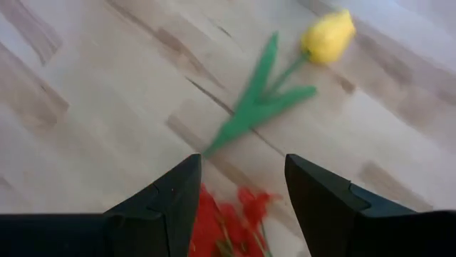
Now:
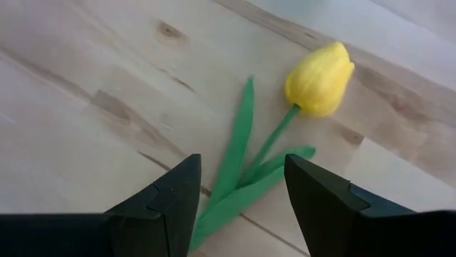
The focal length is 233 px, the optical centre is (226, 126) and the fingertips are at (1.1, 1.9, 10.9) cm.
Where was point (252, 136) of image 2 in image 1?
[271, 73]
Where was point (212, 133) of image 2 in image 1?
[242, 69]
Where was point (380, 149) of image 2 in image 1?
[368, 98]
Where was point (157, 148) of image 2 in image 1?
[199, 77]
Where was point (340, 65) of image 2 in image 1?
[343, 24]
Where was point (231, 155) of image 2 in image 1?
[253, 84]
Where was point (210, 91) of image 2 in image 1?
[244, 38]
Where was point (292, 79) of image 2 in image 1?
[306, 31]
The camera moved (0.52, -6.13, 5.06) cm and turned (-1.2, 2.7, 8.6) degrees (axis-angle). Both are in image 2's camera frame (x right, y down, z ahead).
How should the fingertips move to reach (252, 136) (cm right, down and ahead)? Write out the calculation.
Same point in image 1: (271, 73)
Lens distortion: small
Corrected for the turn = (271, 73) rotated by (1.2, -2.7, -8.6) degrees = (251, 63)
Disparity in y = 63 - 136 = -73 px
Pixels from centre = 63 - 126 = -63 px
Depth = (focal length * move down - pixels from centre * move ahead) / disparity = (233 * (-6.13) - (-63) * 5.06) / (-73) = (-1428.29 - (-318.78)) / (-73) = -1109.51 / (-73) = 15.2 cm
Right of the camera = (x - centre x) * depth / focal length = (252 - 226) * 15.2 / 233 = 1.7 cm
Down from the camera = (y - centre y) * depth / focal length = (136 - 126) * 15.2 / 233 = 0.7 cm
From the fingertips = (right, down, depth) - fingertips = (1.7, 0.7, 15.2) - (1.1, 1.9, 10.9) = (0.6, -1.2, 4.3) cm
Between the fingers? no
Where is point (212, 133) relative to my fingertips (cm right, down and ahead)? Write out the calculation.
Same point in image 1: (242, 69)
Lens distortion: small
Corrected for the turn = (242, 69) rotated by (1.2, -2.7, -8.6) degrees = (222, 63)
Disparity in y = 63 - 133 = -70 px
Pixels from centre = 63 - 126 = -63 px
Depth = (focal length * move down - pixels from centre * move ahead) / disparity = (233 * (-6.13) - (-63) * 5.06) / (-70) = (-1428.29 - (-318.78)) / (-70) = -1109.51 / (-70) = 15.9 cm
Right of the camera = (x - centre x) * depth / focal length = (212 - 226) * 15.9 / 233 = -1.0 cm
Down from the camera = (y - centre y) * depth / focal length = (133 - 126) * 15.9 / 233 = 0.5 cm
From the fingertips = (right, down, depth) - fingertips = (-1.0, 0.5, 15.9) - (1.1, 1.9, 10.9) = (-2.1, -1.4, 5.0) cm
Between the fingers? no
